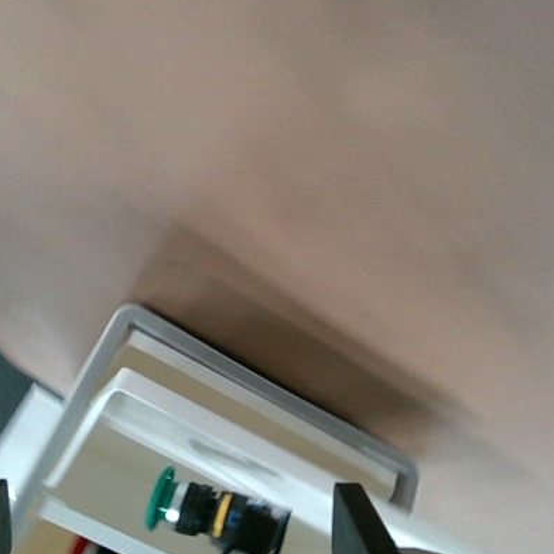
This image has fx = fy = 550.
The button at [215, 508] closer than 290 mm to the fingertips? Yes or no?
yes
